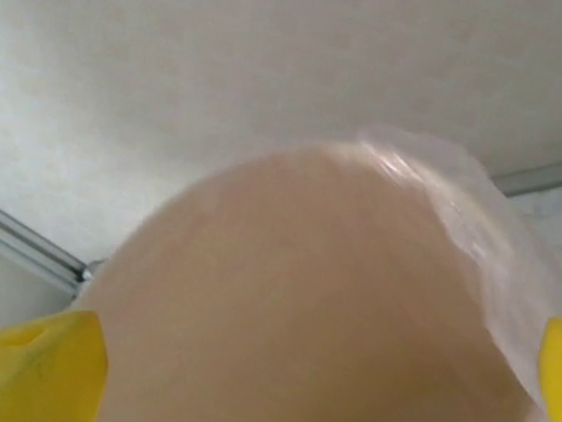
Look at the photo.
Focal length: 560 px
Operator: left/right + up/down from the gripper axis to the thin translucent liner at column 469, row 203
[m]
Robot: 0.057 to the right, 0.046 down
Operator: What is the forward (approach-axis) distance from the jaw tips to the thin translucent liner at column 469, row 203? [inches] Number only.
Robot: 4.6
